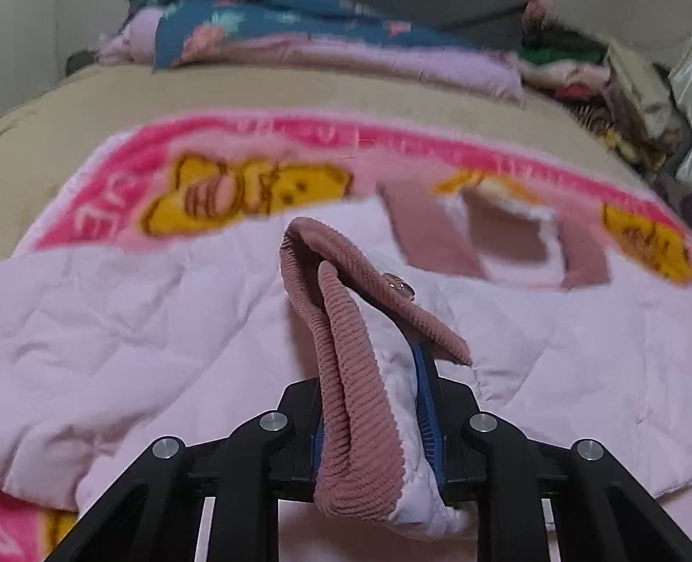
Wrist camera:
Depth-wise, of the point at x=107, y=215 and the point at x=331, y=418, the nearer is the point at x=331, y=418.
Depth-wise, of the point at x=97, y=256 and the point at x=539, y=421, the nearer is the point at x=539, y=421.
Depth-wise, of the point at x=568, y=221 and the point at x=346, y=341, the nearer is the point at x=346, y=341.
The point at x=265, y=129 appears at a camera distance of 44 centimetres.
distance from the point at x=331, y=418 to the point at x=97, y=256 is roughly 20 centimetres
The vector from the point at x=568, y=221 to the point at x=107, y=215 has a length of 46 centimetres.
